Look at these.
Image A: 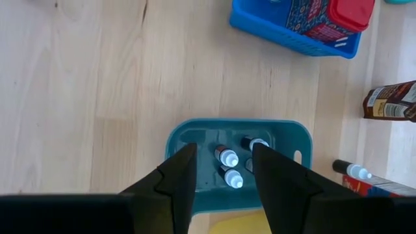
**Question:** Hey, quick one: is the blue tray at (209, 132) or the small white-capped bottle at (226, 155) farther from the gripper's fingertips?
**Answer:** The blue tray.

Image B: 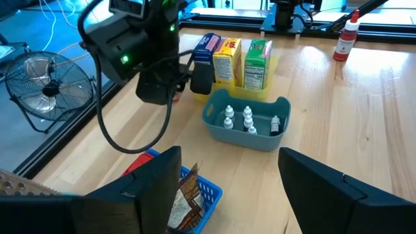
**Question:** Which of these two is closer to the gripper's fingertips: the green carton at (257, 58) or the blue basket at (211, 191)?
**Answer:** The blue basket.

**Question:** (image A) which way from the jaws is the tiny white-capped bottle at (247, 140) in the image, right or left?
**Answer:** Right.

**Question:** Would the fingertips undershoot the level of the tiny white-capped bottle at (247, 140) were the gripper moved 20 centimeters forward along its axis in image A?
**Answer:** No.

